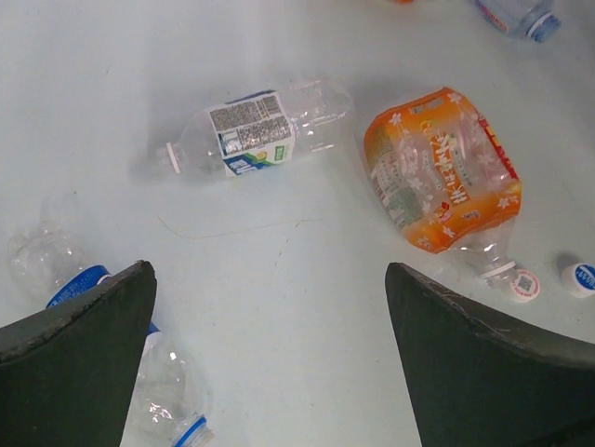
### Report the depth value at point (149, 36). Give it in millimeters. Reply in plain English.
Point (149, 36) has a depth from the camera of 490 mm.

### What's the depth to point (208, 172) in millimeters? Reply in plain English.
Point (208, 172) sits 381 mm from the camera.

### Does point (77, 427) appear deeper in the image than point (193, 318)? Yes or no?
no

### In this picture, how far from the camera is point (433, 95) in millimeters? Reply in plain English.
Along the camera's viewing axis, point (433, 95) is 382 mm out.

